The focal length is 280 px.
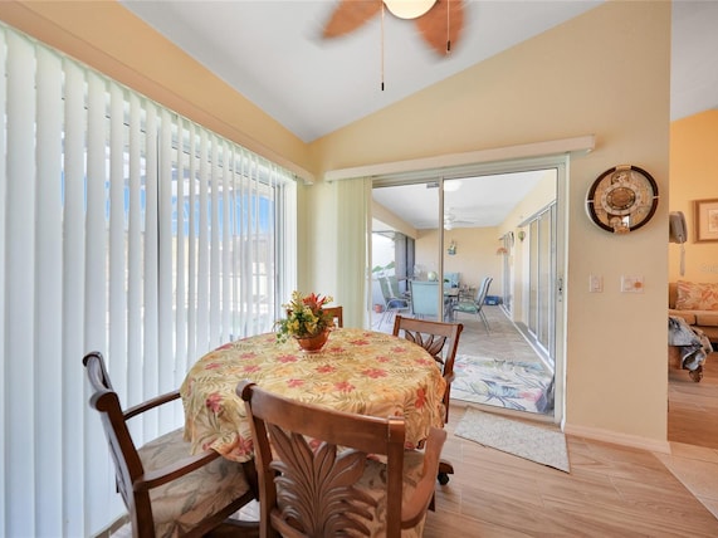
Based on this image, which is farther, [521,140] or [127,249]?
[521,140]

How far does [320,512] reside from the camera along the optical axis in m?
0.79

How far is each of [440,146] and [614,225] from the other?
143 cm

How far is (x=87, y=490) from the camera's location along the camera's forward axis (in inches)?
48.8

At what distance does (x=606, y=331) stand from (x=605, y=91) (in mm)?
1769

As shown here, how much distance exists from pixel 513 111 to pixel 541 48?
0.50 metres

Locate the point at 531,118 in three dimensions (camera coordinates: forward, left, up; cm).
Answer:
(237, -137, 121)

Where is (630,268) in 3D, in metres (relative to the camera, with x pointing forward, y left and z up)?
(2.18, -1.95, 0.01)

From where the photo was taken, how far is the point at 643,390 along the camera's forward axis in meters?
2.17

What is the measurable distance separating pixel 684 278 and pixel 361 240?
561 cm

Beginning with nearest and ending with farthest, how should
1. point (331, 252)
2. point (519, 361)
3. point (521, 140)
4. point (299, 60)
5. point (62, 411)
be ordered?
point (62, 411), point (299, 60), point (521, 140), point (331, 252), point (519, 361)

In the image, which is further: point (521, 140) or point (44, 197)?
point (521, 140)

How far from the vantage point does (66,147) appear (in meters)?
1.16

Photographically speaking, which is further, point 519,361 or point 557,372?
point 519,361

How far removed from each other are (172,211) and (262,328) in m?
1.22

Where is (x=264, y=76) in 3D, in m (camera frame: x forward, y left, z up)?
(2.06, 0.70, 1.42)

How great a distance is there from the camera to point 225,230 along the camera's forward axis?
6.51 feet

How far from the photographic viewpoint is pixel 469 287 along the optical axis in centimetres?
486

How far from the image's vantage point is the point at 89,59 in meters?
1.17

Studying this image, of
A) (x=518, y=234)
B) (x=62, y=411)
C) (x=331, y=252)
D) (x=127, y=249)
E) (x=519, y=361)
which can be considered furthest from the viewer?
(x=518, y=234)

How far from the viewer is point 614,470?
1.89 m

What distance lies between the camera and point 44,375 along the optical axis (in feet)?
3.62

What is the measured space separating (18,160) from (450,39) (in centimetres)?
258
